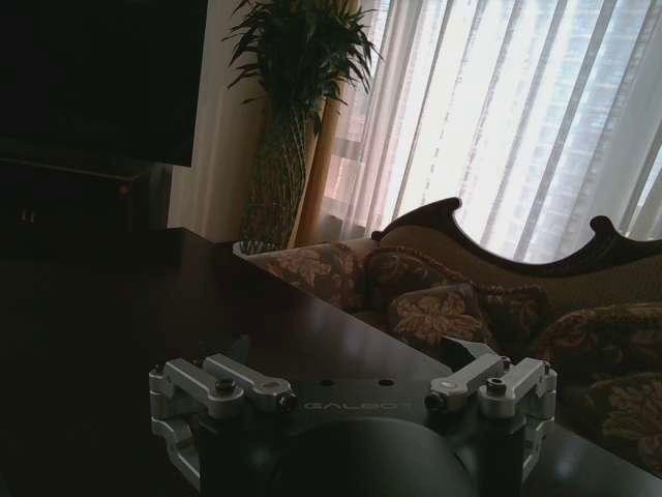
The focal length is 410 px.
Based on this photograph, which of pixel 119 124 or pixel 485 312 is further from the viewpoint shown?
pixel 119 124

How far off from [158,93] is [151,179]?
617mm

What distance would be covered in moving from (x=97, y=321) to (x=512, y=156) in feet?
6.956

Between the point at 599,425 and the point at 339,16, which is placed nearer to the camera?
the point at 599,425

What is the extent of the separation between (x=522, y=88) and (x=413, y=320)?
1.432m

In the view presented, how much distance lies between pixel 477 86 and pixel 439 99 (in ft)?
0.715

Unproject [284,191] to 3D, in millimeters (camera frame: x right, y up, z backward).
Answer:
(-232, 329, -2220)

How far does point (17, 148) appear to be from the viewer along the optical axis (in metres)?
2.143

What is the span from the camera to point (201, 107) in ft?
8.265

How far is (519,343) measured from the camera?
1.384 metres

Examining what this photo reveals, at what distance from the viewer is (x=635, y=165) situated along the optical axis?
180.4cm

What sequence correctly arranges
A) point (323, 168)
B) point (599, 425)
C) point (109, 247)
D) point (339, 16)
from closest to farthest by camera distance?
point (109, 247) < point (599, 425) < point (339, 16) < point (323, 168)

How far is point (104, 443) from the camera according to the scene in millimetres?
322

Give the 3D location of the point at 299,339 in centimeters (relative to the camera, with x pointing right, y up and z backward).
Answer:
(-3.7, -11.6, -53.5)

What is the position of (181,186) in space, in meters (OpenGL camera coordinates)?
(-0.945, 0.417, -2.618)

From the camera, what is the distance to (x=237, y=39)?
2.531 metres

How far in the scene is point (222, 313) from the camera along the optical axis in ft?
1.839

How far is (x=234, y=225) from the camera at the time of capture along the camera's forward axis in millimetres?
3070

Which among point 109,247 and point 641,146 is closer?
point 109,247

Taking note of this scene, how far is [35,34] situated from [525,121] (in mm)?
2456

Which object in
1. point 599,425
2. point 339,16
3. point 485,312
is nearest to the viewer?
point 599,425

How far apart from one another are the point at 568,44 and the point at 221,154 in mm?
2080

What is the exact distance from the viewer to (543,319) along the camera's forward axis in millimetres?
1372
